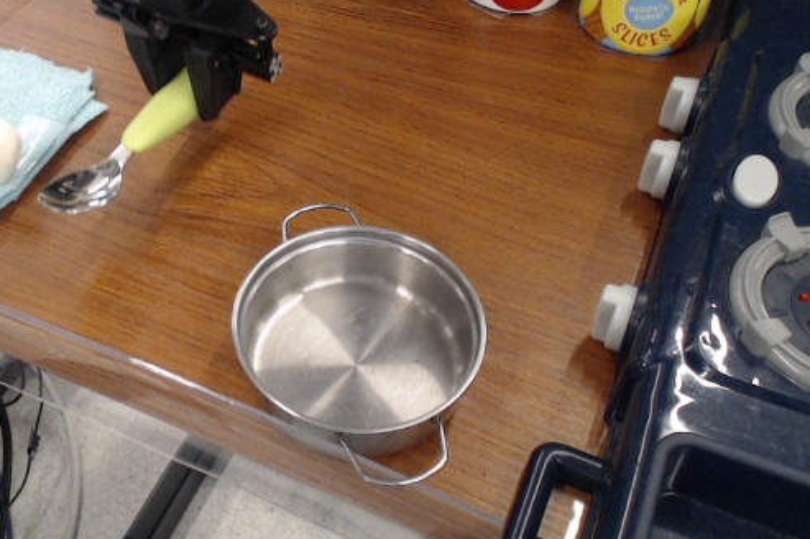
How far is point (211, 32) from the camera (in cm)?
44.4
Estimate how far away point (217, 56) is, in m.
0.443
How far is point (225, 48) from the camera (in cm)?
44.7
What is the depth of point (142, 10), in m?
0.460
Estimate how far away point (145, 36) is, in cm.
46.1
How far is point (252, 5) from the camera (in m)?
0.437
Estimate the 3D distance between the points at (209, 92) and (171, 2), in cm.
5.0
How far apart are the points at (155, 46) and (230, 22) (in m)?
0.055
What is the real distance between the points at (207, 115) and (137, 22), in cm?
5.7
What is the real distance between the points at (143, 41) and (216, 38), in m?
0.039
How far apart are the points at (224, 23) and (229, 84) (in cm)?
5.5
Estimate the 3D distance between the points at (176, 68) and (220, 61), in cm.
5.4
